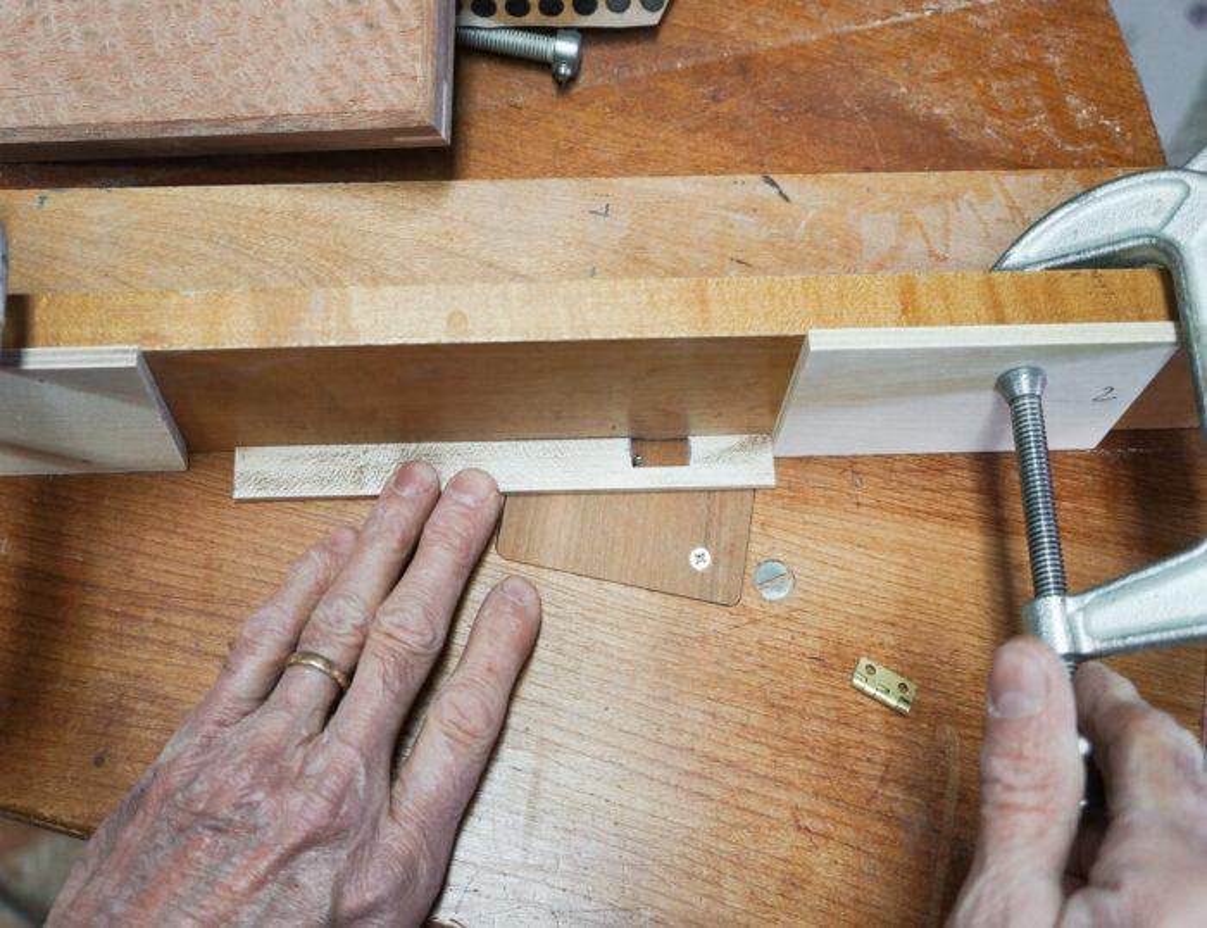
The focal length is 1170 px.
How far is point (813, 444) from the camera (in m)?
0.422
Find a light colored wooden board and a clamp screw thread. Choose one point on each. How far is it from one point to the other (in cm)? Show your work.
Light colored wooden board: at (583, 307), depth ≈ 36.6 cm
Clamp screw thread: at (1035, 478), depth ≈ 37.2 cm
Gap across the image ≈ 15.3 cm
Depth gap = 37.2 - 36.6 = 0.6 cm
Straight-line distance = √(gap across the image² + depth gap²) = √(15.3² + 0.6²) = 15.3 cm
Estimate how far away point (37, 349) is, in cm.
35.9
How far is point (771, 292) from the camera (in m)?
0.371
